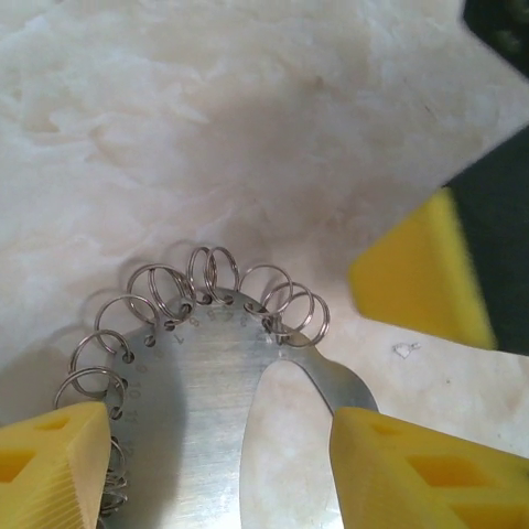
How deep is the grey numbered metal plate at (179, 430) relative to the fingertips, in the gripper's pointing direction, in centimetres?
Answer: That'd be 4.4 centimetres.
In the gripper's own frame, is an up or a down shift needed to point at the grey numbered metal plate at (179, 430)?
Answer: For pointing at the grey numbered metal plate at (179, 430), the required vertical shift in the end effector's frame is down.
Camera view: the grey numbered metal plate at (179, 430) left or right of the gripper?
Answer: It's left for the grey numbered metal plate at (179, 430).
